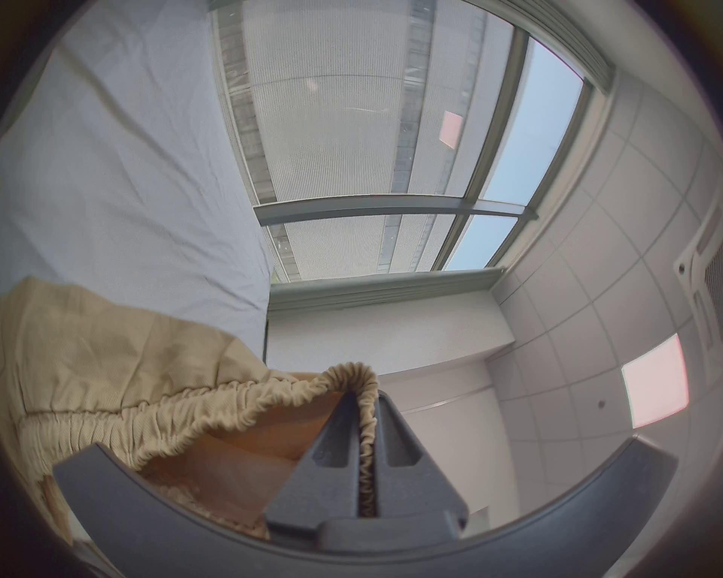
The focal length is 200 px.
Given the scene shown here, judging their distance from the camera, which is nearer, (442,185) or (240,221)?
(240,221)

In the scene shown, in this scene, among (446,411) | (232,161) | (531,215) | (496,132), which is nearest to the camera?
(232,161)

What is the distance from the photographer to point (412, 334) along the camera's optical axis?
2.014 m

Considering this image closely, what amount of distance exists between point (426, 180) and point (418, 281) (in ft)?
3.267

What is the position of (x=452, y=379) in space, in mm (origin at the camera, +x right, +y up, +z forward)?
(1270, -1259, 2408)

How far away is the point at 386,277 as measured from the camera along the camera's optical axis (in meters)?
1.870

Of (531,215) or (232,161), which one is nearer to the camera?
(232,161)

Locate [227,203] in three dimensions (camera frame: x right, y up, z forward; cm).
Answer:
(-62.1, 40.0, 75.2)

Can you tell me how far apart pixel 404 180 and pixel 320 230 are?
0.716 meters

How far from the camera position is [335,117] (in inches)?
34.04

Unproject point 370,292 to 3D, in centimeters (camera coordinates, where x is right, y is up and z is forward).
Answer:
(9.2, -3.8, 196.0)

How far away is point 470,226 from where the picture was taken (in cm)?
167.0

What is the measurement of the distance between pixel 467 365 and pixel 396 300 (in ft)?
5.130

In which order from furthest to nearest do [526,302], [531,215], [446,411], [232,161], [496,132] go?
[446,411]
[526,302]
[531,215]
[496,132]
[232,161]

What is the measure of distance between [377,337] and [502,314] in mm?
1754

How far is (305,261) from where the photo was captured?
162.2 cm

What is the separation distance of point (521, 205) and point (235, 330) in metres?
2.590

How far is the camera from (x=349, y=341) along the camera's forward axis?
6.255ft

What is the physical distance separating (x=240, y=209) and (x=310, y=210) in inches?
18.11

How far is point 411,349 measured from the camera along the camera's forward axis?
193.0 centimetres

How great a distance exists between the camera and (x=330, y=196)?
1292mm

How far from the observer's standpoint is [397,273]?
75.12 inches
